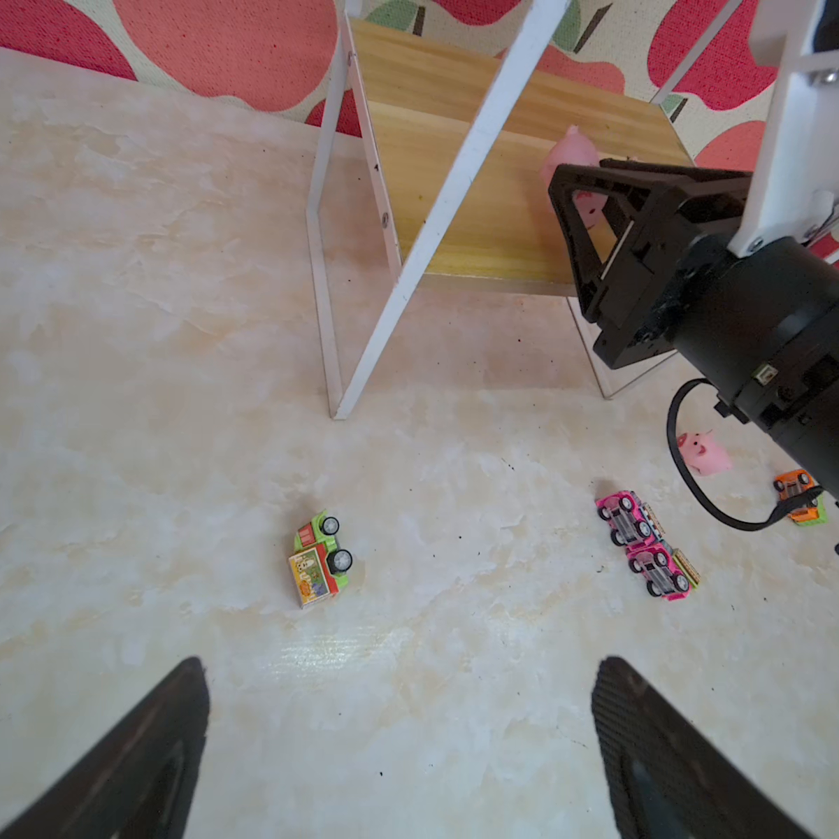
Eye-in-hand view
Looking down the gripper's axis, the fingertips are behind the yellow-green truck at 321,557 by 16.2 cm.
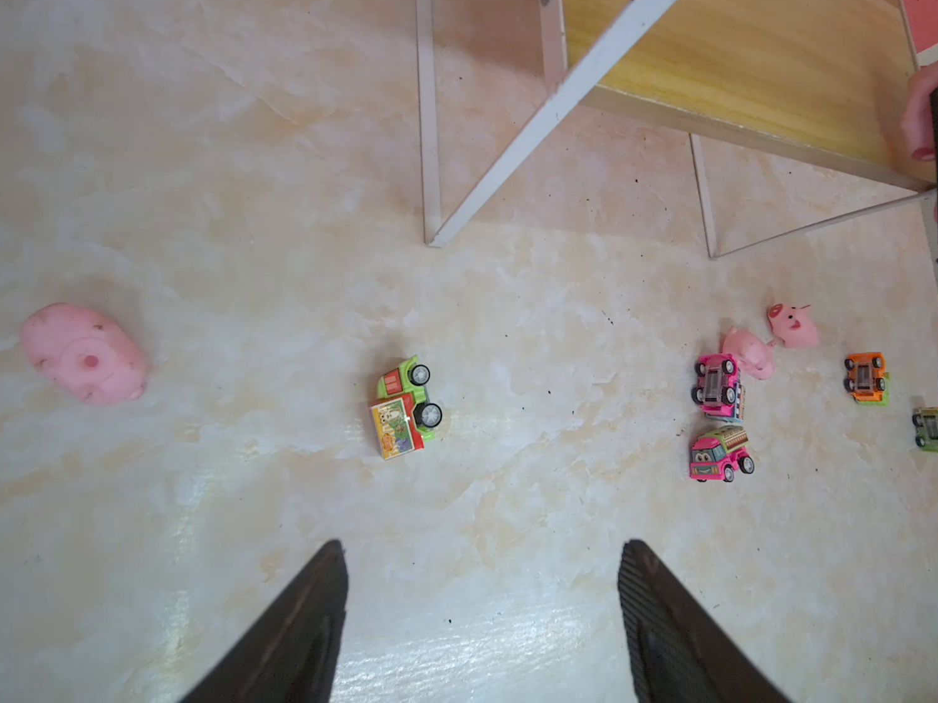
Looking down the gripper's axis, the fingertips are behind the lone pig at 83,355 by 9.6 cm.
